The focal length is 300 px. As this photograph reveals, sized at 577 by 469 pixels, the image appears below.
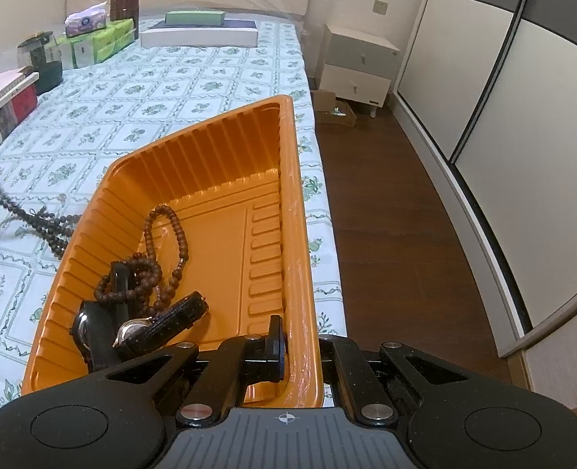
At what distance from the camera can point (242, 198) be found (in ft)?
0.91

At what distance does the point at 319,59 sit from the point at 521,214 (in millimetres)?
1387

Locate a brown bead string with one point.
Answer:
(163, 244)

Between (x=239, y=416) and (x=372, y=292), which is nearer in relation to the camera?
(x=239, y=416)

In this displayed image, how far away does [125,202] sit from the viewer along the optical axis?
10.77 inches

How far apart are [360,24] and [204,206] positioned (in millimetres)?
1891

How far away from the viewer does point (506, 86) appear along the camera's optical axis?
86.6cm

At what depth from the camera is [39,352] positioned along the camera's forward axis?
0.401ft

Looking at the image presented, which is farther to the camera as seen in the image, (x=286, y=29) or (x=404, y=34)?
(x=404, y=34)

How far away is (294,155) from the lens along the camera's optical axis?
0.17 meters

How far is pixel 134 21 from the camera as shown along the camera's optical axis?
2.561 feet

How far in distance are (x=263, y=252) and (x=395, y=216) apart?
103.5cm

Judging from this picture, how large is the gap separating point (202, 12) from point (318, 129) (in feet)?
2.85

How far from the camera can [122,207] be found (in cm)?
26.7

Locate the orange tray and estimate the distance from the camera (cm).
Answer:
[204,149], 28.1 cm

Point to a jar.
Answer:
(36, 49)

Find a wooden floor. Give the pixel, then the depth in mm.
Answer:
[390,231], 1103 mm

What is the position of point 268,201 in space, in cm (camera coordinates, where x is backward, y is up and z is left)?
(-26.4, 2.9, 1.7)

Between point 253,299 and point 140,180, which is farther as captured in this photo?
point 140,180

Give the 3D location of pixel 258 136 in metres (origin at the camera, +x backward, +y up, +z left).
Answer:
(-0.273, 0.090, 0.027)

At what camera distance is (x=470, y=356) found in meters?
0.80
